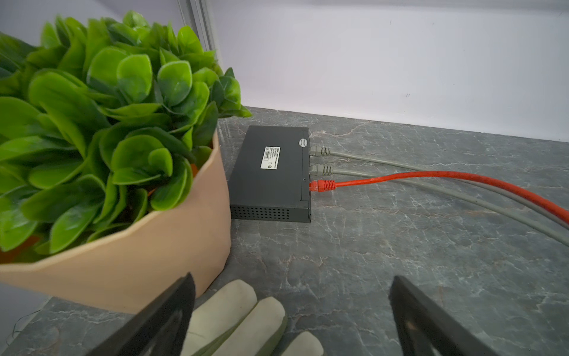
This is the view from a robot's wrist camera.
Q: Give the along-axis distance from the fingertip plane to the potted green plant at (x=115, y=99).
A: 0.033 m
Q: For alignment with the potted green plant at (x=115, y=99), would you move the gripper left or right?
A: left
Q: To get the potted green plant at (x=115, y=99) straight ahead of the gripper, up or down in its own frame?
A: up
